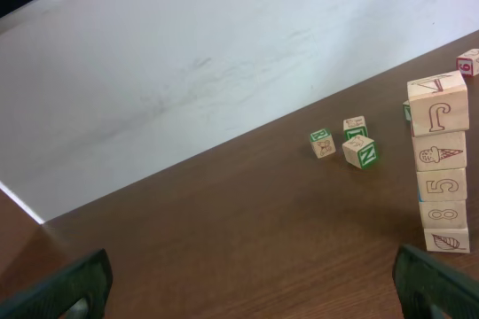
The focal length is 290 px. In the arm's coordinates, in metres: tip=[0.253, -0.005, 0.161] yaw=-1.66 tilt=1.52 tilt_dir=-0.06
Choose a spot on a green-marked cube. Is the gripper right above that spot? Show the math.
Green-marked cube: at (353, 124)
Spot straight below the gripper: below the picture
Gap right in the picture ≈ 0.098 m
Gap up in the picture ≈ 0.325 m
Picture right, in the arm's axes = (cos(yaw), sin(yaw)) = (cos(-1.66), sin(-1.66)) = (-0.089, -0.996)
Picture up, in the arm's axes = (-sin(yaw), cos(yaw)) = (0.996, -0.089)
Move = gap right × picture right + gap up × picture up = 0.098 × (-0.089, -0.996) + 0.325 × (0.996, -0.089) = (0.315, -0.127) m
New position = tip + move = (0.253, -0.005) + (0.315, -0.127) = (0.568, -0.132) m
Length of the move = √(0.315² + (-0.127)²) = 0.340 m
Lined up (within 0.02 m)? 0.340 ≥ 0.02, so no
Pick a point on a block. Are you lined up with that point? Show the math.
Block: at (437, 97)
Spot straight below the gripper: below the picture
Gap right in the picture ≈ 0.112 m
Gap up in the picture ≈ 0.105 m
Picture right, in the arm's axes = (cos(yaw), sin(yaw)) = (cos(-1.66), sin(-1.66)) = (-0.089, -0.996)
Picture up, in the arm's axes = (-sin(yaw), cos(yaw)) = (0.996, -0.089)
Move = gap right × picture right + gap up × picture up = 0.112 × (-0.089, -0.996) + 0.105 × (0.996, -0.089) = (0.095, -0.121) m
New position = tip + move = (0.253, -0.005) + (0.095, -0.121) = (0.348, -0.126) m
Length of the move = √(0.095² + (-0.121)²) = 0.154 m
Lined up (within 0.02 m)? 0.154 ≥ 0.02, so no
